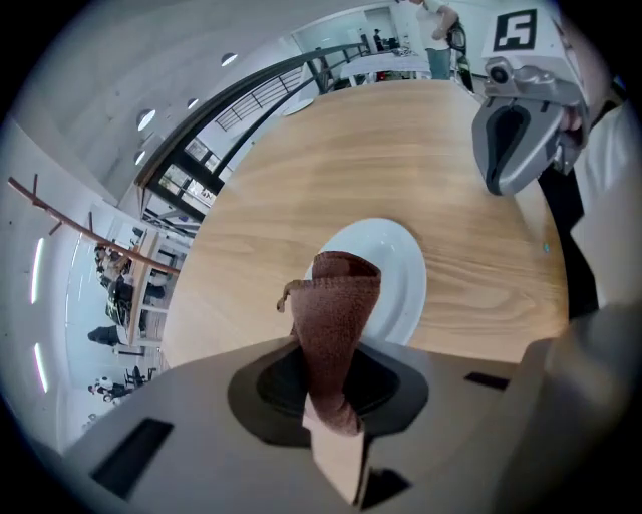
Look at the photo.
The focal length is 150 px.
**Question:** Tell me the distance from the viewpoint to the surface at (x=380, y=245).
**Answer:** 16.7 centimeters.

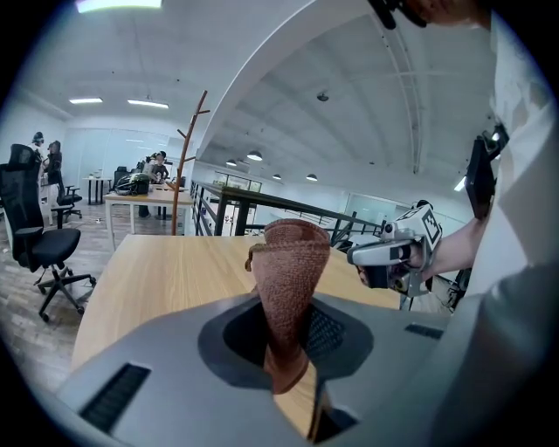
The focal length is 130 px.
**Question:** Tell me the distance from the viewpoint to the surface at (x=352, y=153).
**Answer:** 430.2 centimeters.

